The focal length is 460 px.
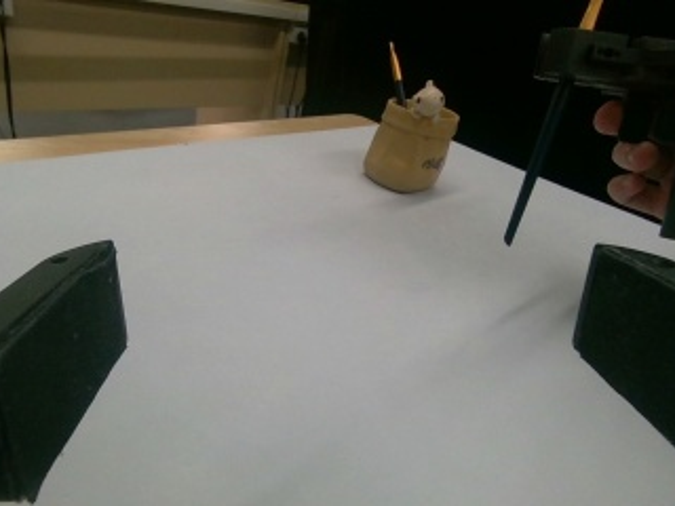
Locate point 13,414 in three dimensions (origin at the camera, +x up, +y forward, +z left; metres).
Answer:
(-0.021, 0.057, 0.043)

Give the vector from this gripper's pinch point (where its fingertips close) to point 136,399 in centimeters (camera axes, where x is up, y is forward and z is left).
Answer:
(-5.6, 7.7, 8.7)

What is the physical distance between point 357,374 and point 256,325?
0.06m

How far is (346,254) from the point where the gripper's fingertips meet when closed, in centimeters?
22.7

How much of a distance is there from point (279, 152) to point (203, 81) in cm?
141.6

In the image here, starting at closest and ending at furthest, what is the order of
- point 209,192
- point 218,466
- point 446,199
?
1. point 218,466
2. point 209,192
3. point 446,199

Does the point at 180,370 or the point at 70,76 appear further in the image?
the point at 70,76

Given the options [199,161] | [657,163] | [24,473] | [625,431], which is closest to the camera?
[24,473]

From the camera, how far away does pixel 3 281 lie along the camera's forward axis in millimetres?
229

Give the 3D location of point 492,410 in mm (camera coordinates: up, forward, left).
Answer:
(-80, 240, -78)

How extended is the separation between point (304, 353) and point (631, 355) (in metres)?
0.17

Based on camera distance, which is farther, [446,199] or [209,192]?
[446,199]

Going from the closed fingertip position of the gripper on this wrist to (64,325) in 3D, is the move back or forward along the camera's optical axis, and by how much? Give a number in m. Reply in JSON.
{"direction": "back", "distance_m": 0.045}

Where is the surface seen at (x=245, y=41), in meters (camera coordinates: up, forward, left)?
(0.824, 1.749, 0.358)

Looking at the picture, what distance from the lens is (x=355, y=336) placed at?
263 millimetres

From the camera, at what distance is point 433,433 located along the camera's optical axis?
0.713ft

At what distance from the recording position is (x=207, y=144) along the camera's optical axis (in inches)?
18.21

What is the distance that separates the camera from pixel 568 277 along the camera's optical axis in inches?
15.39

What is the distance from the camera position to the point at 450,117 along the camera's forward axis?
0.47 meters

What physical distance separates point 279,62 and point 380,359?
6.100 ft

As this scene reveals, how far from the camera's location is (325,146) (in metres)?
0.54

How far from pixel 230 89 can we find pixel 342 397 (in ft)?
5.94

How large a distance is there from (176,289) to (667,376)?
23.4 centimetres

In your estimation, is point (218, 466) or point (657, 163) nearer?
point (218, 466)

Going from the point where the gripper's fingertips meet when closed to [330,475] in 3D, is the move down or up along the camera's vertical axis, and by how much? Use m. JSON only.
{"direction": "down", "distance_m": 0.083}

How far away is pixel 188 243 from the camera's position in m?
0.30

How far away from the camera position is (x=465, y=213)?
0.46m
